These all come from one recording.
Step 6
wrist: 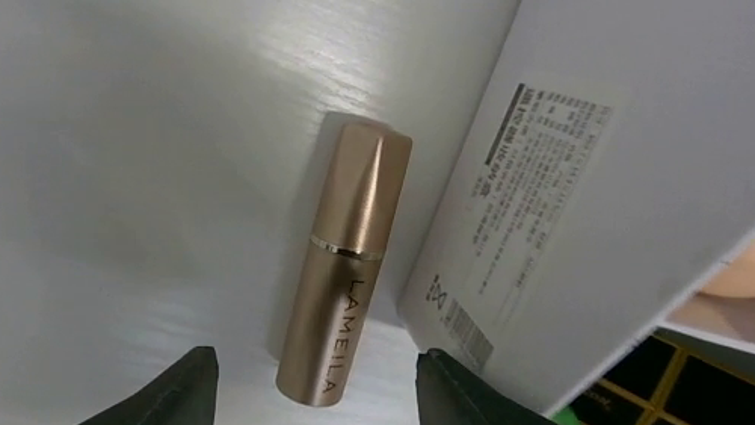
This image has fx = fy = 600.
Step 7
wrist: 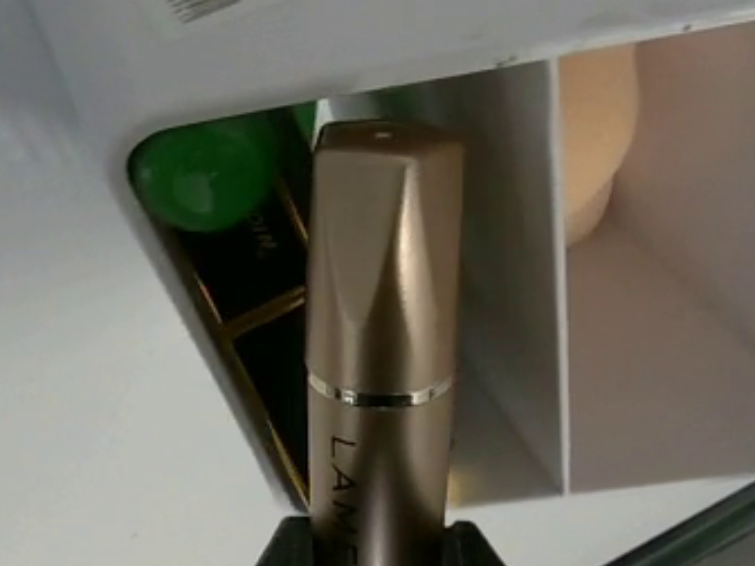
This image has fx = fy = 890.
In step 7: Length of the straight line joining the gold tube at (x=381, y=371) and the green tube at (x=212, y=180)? Roughly 32 mm.
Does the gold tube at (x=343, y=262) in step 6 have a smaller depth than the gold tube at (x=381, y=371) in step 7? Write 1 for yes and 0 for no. 0
